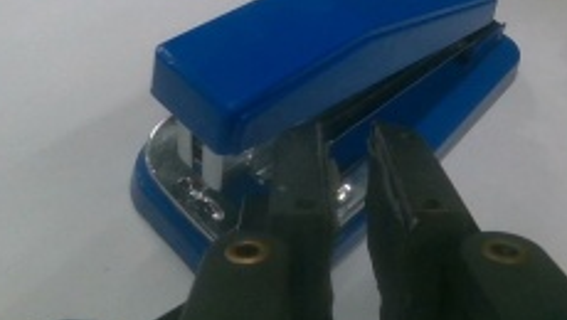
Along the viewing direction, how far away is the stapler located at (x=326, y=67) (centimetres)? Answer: 10.5
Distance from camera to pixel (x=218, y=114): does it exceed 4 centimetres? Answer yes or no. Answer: yes
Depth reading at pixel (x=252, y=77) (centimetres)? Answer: 9.7
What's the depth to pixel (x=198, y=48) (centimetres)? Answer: 9.9
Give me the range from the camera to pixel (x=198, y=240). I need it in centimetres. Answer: 12.7
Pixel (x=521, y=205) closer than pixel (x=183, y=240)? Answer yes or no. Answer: no
